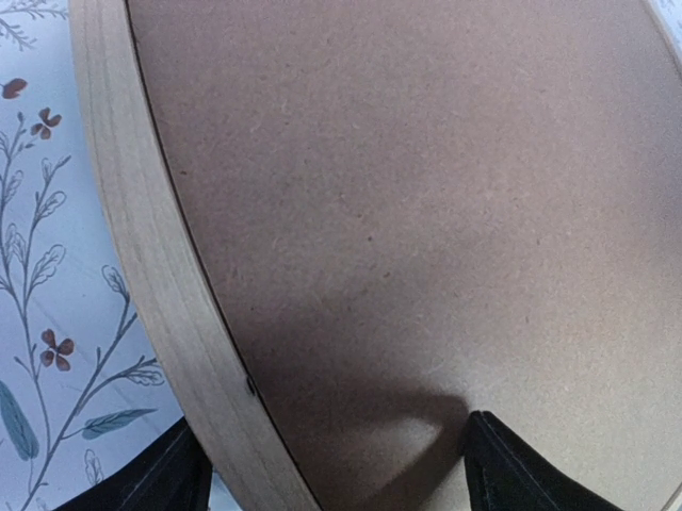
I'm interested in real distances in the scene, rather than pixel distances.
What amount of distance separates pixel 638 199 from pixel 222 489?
0.199 m

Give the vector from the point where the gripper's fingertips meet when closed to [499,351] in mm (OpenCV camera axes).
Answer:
(48, -21, 5)

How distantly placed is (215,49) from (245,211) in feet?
0.154

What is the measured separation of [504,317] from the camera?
10.0cm

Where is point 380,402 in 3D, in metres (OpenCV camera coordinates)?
(0.011, 0.041, 0.090)

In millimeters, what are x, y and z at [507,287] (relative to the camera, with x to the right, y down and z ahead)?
(51, 11, 100)

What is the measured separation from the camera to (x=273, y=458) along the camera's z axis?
3.03 inches

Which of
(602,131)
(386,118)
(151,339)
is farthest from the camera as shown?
(602,131)

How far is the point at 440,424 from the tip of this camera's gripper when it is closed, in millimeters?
29

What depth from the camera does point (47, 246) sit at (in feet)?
0.295

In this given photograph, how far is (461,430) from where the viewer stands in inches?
3.77

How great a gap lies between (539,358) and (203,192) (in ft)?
0.365

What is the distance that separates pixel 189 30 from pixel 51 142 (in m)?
0.060

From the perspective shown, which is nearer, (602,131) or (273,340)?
(273,340)

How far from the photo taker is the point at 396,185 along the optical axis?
0.308 ft

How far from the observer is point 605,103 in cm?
12.1

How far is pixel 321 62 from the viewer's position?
9.2 centimetres

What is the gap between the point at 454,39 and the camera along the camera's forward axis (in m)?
0.103

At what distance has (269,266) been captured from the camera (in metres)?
0.085

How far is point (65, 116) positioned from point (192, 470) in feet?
0.383

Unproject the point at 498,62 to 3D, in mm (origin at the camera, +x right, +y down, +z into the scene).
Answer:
(56, -65, 106)

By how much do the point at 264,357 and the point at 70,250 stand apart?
71 mm

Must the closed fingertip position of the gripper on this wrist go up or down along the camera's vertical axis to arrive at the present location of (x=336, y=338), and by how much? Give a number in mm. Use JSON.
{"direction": "up", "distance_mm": 30}

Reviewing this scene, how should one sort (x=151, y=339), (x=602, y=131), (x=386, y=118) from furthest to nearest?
(x=602, y=131) → (x=386, y=118) → (x=151, y=339)

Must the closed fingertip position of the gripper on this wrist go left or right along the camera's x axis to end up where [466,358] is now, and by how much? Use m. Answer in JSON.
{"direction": "right", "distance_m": 0.036}

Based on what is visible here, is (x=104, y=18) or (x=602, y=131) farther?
(x=602, y=131)

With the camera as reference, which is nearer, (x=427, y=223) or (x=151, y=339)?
(x=151, y=339)
